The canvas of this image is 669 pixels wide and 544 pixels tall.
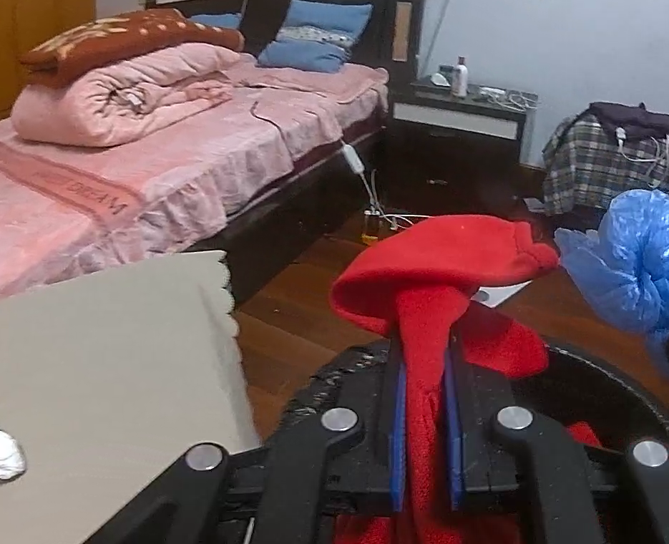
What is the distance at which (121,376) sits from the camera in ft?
1.259

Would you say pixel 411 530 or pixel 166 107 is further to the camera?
pixel 166 107

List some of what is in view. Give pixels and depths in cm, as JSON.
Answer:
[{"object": "red cloth", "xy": [446, 270], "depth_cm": 11.5}, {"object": "grey table", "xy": [66, 378], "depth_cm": 37.7}]

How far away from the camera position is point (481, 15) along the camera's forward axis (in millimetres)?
1448

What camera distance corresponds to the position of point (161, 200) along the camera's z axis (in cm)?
91.5

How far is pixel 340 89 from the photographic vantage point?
1488 millimetres

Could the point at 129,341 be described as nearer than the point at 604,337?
Yes

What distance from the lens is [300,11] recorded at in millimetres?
1687

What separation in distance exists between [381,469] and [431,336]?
0.132 ft

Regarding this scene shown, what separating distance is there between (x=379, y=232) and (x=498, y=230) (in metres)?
1.401

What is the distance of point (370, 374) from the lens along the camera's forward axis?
99 mm

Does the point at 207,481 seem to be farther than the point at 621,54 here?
No

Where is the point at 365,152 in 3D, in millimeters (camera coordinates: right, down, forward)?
(108, -427, 1537)

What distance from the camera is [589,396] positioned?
0.341 meters

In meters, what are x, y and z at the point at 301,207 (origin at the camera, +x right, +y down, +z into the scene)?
(-0.104, -0.198, 1.355)

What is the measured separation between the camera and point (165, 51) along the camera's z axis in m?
1.142

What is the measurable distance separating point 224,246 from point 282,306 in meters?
0.247

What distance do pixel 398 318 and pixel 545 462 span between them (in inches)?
2.21
